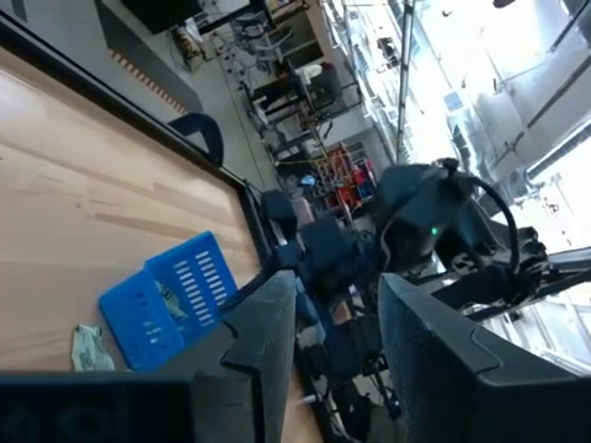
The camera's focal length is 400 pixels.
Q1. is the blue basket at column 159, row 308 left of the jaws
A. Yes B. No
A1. A

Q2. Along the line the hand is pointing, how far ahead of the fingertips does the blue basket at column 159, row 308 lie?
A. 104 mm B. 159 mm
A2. B

